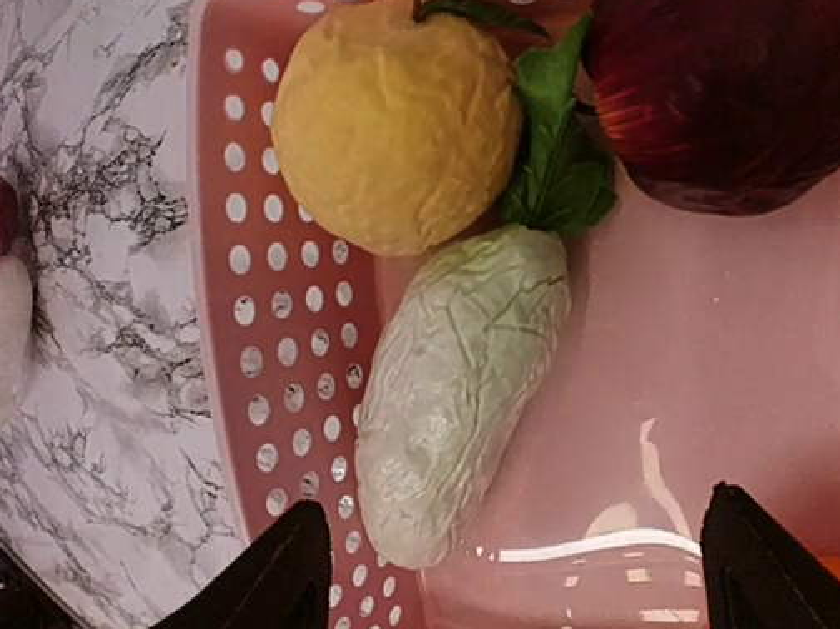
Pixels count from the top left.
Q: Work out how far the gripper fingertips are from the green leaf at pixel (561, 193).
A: 9.7 cm
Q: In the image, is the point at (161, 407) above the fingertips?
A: yes
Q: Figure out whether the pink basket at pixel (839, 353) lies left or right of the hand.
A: right
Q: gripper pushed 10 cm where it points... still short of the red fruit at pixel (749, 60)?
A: no
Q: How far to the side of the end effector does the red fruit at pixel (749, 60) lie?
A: right: 5.0 cm
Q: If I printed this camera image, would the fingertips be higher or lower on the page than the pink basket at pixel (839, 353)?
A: lower
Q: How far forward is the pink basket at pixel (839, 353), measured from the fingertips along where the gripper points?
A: 6.5 cm
